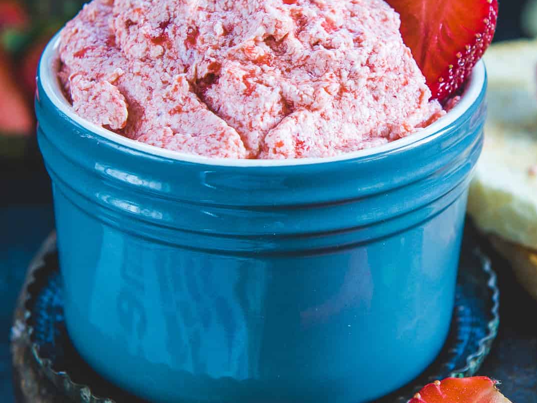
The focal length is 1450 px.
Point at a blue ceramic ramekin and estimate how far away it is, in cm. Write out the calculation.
Pixel: (259, 263)
Opposite edges: (61, 259), (457, 267)
Size in the image = √((457 - 61)² + (267 - 259)²) = 396 px
Real size ≈ 8.0 cm
Distance from the camera = focal length · real size / size in the image = 1450 · 8.0 / 396 = 29.3 cm
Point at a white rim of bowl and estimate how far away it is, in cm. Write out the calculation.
Pixel: (201, 159)
Opposite edges: (49, 98), (456, 120)
Size in the image = √((456 - 49)² + (120 - 98)²) = 408 px
Real size ≈ 8.4 cm
Distance from the camera = focal length · real size / size in the image = 1450 · 8.4 / 408 = 29.9 cm
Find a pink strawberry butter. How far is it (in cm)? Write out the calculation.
Pixel: (246, 60)
Opposite edges: (59, 49), (421, 73)
Size in the image = √((421 - 59)² + (73 - 49)²) = 363 px
Real size ≈ 7.4 cm
Distance from the camera = focal length · real size / size in the image = 1450 · 7.4 / 363 = 29.6 cm
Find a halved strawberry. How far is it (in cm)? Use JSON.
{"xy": [444, 16], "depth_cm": 30.7}
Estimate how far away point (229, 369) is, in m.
0.30
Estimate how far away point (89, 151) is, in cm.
28.8
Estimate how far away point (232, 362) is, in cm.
29.5
